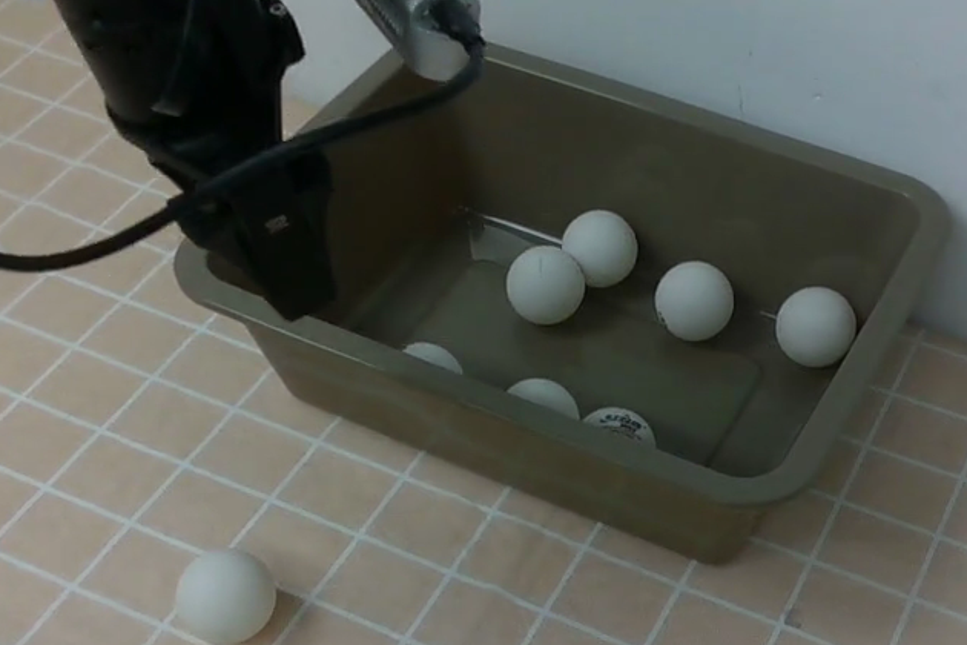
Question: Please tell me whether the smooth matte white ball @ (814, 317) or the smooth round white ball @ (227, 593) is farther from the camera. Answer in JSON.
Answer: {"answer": "smooth matte white ball"}

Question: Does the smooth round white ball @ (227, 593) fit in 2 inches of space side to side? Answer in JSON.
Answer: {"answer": true}

